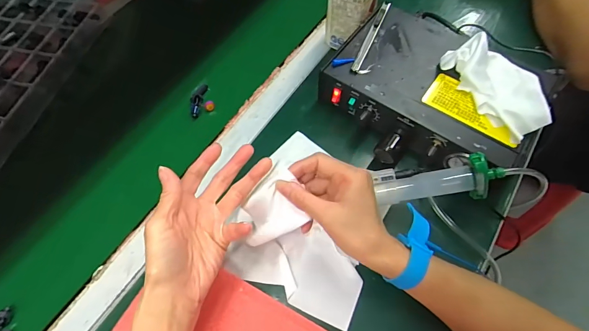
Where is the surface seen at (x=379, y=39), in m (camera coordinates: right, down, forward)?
(0.106, -0.158, 0.433)

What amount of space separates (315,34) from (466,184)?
31.9 cm

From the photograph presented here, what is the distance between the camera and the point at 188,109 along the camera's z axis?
465mm

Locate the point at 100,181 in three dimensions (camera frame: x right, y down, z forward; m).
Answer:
(-0.240, 0.020, 0.427)

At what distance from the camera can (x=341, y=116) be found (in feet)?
1.46

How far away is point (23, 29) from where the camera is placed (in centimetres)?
52.2

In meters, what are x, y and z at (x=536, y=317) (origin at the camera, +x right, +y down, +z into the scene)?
(0.203, 0.127, 0.290)

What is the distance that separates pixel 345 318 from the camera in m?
0.34

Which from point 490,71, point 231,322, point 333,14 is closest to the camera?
point 231,322

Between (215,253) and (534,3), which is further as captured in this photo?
(534,3)

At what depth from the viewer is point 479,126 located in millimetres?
370

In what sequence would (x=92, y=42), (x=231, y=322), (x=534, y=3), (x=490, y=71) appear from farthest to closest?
(x=534, y=3) → (x=92, y=42) → (x=490, y=71) → (x=231, y=322)

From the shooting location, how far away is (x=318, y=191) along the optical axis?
32.6cm

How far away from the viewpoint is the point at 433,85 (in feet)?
1.31

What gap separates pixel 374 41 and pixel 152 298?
0.37 metres

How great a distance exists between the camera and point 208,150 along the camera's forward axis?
0.33 metres

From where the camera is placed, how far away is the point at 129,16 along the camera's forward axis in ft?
2.29

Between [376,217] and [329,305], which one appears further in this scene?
[329,305]

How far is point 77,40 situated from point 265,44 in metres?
0.28

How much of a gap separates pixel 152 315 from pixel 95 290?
0.15 m

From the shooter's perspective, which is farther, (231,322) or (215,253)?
(231,322)

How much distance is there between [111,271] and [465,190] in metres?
0.38

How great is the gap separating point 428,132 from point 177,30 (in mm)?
562
